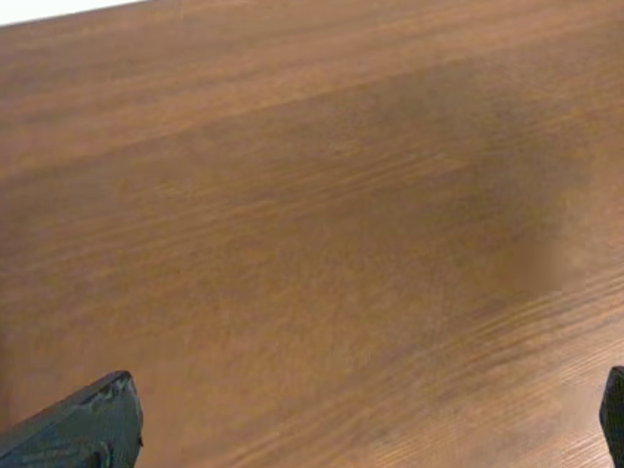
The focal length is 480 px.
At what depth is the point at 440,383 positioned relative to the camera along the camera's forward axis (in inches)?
13.14

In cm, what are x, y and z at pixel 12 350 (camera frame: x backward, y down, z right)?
(-34.0, 7.6, -19.4)

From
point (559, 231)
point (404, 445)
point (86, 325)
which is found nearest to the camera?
point (404, 445)

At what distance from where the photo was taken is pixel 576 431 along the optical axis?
0.32 m

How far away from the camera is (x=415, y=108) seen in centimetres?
42.2

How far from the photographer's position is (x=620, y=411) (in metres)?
0.08

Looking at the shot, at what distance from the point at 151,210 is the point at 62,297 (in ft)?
0.27

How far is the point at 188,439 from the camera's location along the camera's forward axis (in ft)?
1.05

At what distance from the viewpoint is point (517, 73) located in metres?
0.44

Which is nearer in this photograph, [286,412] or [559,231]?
[286,412]

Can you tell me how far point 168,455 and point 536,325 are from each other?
0.27 meters

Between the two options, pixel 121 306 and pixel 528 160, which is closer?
pixel 121 306

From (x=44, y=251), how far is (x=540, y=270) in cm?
37.2

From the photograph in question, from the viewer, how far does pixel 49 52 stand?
0.43 metres

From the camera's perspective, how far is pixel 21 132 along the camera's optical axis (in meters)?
0.40

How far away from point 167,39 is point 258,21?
8.3 centimetres

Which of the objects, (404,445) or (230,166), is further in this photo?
(230,166)

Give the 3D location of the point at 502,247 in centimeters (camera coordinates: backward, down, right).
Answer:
(-37.4, 1.1, 15.5)

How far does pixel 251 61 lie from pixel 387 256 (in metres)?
0.21

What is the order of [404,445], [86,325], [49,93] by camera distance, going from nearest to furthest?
1. [404,445]
2. [86,325]
3. [49,93]

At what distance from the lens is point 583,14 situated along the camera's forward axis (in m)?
0.47

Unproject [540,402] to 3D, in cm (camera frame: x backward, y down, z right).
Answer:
(-32.9, 12.2, 16.5)

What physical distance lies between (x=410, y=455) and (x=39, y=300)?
27.4 centimetres
